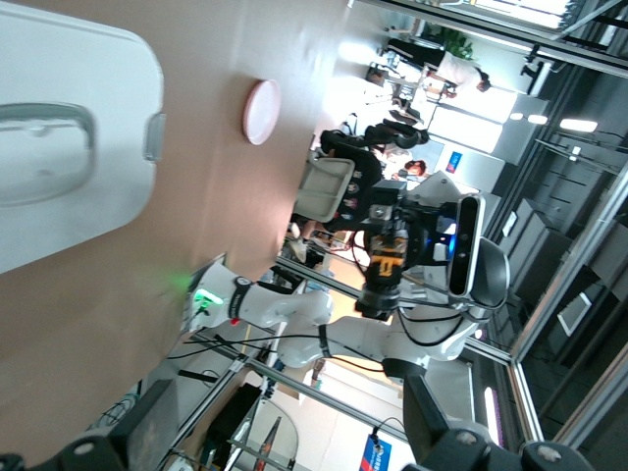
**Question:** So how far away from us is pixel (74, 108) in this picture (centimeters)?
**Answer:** Roughly 36.7 centimeters.

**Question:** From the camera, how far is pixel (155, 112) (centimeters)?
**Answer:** I'd estimate 47.3 centimeters.

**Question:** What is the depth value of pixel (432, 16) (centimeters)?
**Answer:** Its depth is about 135.2 centimeters.

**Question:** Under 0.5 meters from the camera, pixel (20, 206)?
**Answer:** yes

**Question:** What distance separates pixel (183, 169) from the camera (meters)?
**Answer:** Around 0.838 meters.

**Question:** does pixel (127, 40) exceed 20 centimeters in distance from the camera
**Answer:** yes

